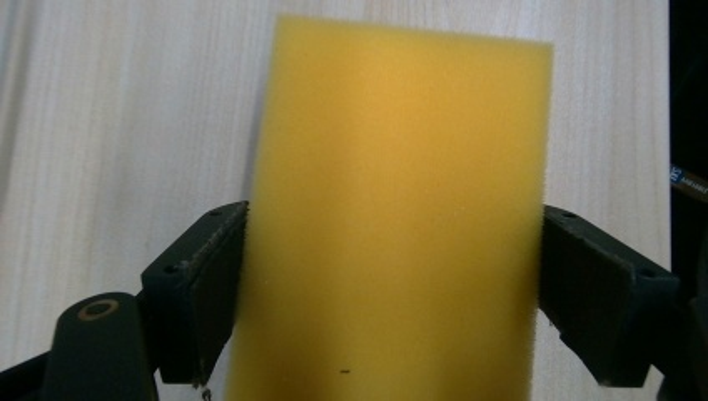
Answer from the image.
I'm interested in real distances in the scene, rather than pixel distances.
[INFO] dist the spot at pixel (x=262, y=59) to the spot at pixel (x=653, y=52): 13.8 cm
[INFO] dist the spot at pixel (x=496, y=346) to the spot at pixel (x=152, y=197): 11.0 cm
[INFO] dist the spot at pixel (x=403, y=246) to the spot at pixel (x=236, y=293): 3.9 cm
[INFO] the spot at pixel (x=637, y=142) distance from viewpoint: 12.4 cm
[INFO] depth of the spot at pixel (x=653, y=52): 12.8 cm
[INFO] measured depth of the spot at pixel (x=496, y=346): 7.8 cm
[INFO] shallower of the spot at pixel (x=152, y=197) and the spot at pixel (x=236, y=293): The spot at pixel (x=236, y=293)
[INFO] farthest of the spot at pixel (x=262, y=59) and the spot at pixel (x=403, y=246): The spot at pixel (x=262, y=59)
